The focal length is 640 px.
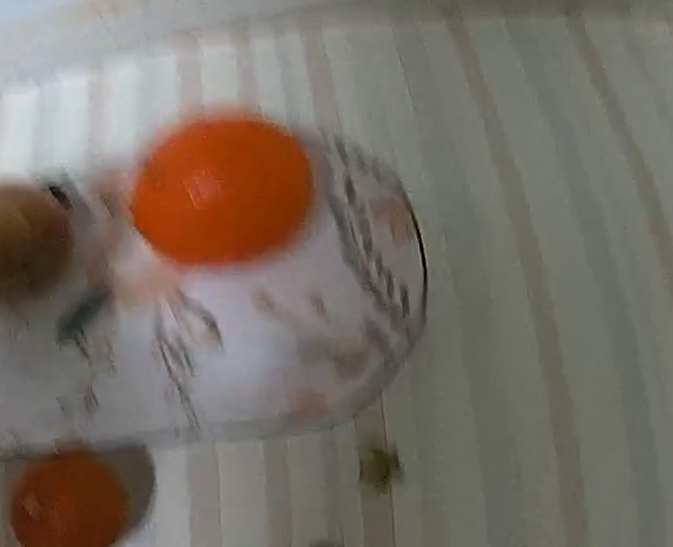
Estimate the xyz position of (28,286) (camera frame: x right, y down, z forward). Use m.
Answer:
(-0.155, 0.002, 0.299)

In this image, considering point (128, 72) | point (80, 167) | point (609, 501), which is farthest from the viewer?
point (128, 72)

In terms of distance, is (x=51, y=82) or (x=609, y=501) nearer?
(x=609, y=501)

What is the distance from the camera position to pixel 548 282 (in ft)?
1.051

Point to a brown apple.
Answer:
(11, 243)

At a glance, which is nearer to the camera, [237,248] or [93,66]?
[237,248]

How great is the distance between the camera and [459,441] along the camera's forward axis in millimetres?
288

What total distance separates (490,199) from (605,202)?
6.8cm

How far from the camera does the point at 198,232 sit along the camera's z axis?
272 millimetres

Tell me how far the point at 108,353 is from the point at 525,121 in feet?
0.883

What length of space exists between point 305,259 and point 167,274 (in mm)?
72

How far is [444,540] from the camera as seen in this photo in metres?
0.270

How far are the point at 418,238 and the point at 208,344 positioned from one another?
11.3 cm

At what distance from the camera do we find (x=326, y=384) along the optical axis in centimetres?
28.9

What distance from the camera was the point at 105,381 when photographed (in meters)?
0.302

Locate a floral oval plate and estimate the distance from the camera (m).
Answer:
[317,389], 0.288 m

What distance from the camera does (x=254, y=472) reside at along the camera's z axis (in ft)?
0.941

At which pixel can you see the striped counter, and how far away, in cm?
[648,326], 30.8 cm

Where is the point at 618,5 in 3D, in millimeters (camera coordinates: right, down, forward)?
(208, -201, 405)

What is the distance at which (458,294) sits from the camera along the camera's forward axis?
0.320 metres
